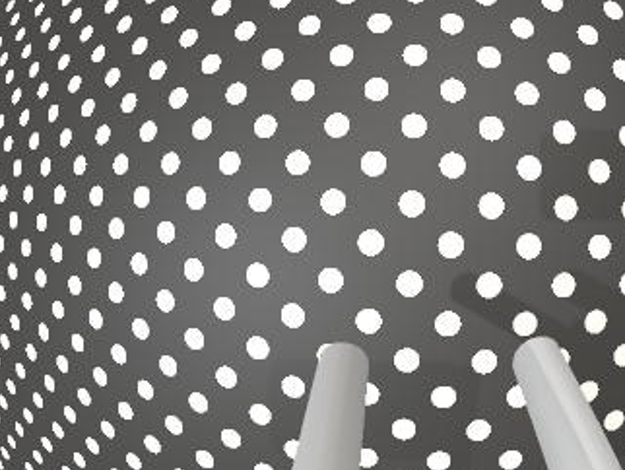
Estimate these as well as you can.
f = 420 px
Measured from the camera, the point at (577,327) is 5.7in away.
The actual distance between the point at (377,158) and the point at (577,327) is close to 4.4in.
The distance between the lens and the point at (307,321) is 6.9in.
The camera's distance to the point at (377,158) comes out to 6.6in.
